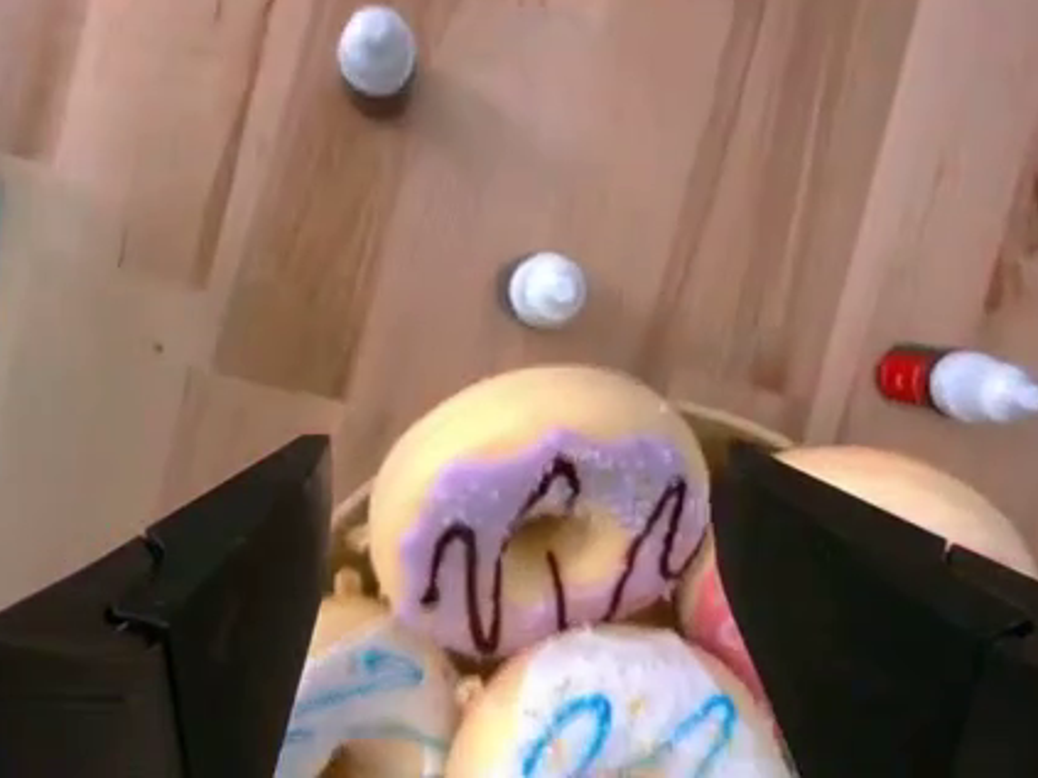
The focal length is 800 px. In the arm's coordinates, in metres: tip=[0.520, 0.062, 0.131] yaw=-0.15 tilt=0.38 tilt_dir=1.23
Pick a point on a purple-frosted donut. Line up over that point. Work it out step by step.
Purple-frosted donut: pixel (543, 479)
Going straight down, the gripper lands at: (494, 441)
Gap right in the picture ≈ 0.010 m
Gap up in the picture ≈ -0.009 m
Picture right, in the arm's axes = (cos(yaw), sin(yaw)) = (cos(-0.15), sin(-0.15)) = (0.989, -0.149)
Picture up, in the arm's axes = (-sin(yaw), cos(yaw)) = (0.149, 0.989)
Move = gap right × picture right + gap up × picture up = 0.010 × (0.989, -0.149) + (-0.009) × (0.149, 0.989) = (0.009, -0.010) m
Goal = tip + move = (0.520, 0.062) + (0.009, -0.010) = (0.529, 0.052) m
Distance to move = √(0.009² + (-0.010)²) = 0.013 m
Lined up to begin with (within 0.02 m)? 0.013 < 0.02, so yes
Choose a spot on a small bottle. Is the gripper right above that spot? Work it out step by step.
Small bottle: pixel (963, 384)
Going straight down, the gripper lands at: (494, 441)
Gap right in the picture ≈ 0.121 m
Gap up in the picture ≈ 0.009 m
Picture right, in the arm's axes = (cos(yaw), sin(yaw)) = (cos(-0.15), sin(-0.15)) = (0.989, -0.149)
Picture up, in the arm's axes = (-sin(yaw), cos(yaw)) = (0.149, 0.989)
Move = gap right × picture right + gap up × picture up = 0.121 × (0.989, -0.149) + 0.009 × (0.149, 0.989) = (0.121, -0.009) m
Goal = tip + move = (0.520, 0.062) + (0.121, -0.009) = (0.641, 0.053) m
Distance to move = √(0.121² + (-0.009)²) = 0.121 m
Lined up (within 0.02 m)? 0.121 ≥ 0.02, so no
